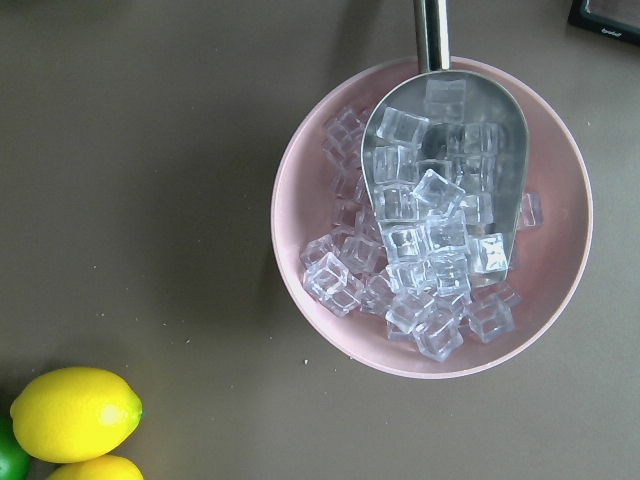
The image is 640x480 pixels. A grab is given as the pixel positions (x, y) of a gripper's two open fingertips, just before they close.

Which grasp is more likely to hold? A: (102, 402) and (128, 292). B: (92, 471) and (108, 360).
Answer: B

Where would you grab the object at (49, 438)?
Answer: [[80, 465], [83, 359]]

